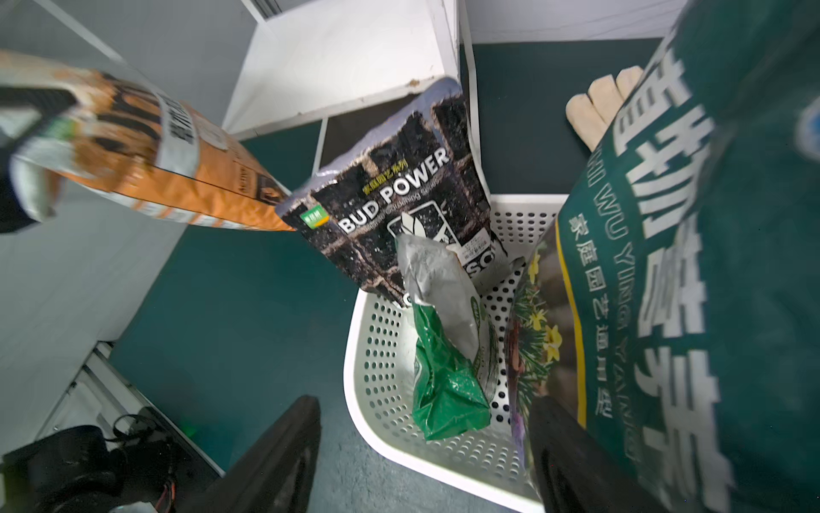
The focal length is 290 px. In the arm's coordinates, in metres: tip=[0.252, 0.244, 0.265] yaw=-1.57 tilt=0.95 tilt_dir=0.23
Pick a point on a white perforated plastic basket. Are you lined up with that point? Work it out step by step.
White perforated plastic basket: at (377, 355)
Where the gripper would land, going straight down: (466, 407)
Gap right in the image ≈ -0.114 m
Gap up in the image ≈ 0.046 m
Image right, in the arm's axes = (cos(yaw), sin(yaw)) = (cos(-1.57), sin(-1.57)) = (0.001, -1.000)
Image up, in the arm's axes = (-sin(yaw), cos(yaw)) = (1.000, 0.001)
Move = gap right × image right + gap up × image up = -0.114 × (0.001, -1.000) + 0.046 × (1.000, 0.001) = (0.046, 0.114) m
Target = tip + move = (0.252, 0.244) + (0.046, 0.114) = (0.298, 0.358) m
Length of the move = √(0.046² + 0.114²) = 0.123 m
Lined up (within 0.02 m)? 0.123 ≥ 0.02, so no
